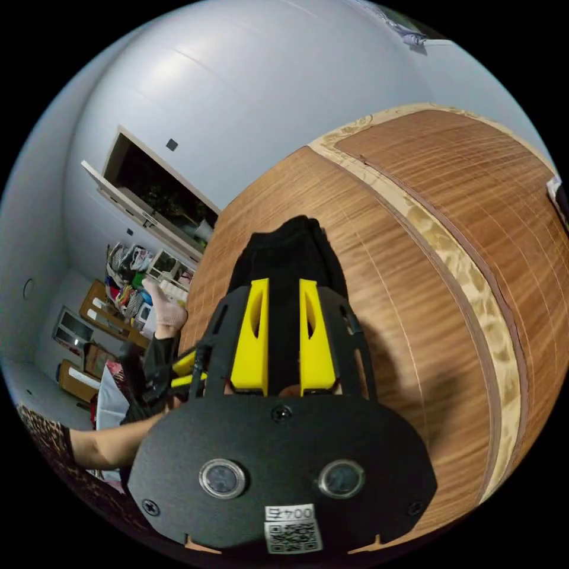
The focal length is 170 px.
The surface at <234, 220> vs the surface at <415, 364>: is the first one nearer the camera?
No.
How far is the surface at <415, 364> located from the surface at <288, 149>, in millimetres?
1673 millimeters.
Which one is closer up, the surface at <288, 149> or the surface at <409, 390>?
The surface at <409, 390>.
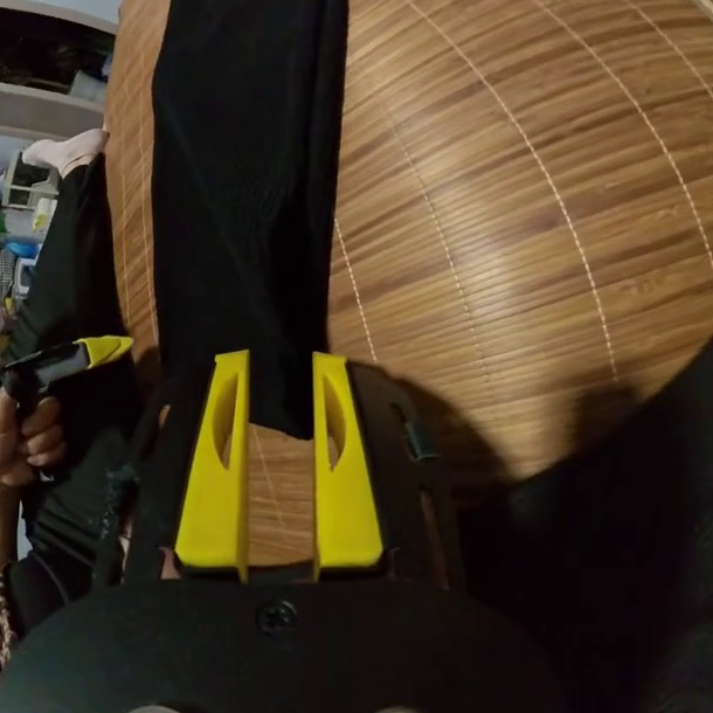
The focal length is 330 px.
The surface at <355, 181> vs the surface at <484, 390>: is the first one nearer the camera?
No.
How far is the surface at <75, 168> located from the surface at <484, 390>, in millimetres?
739 millimeters.
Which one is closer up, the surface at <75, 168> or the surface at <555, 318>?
The surface at <555, 318>.
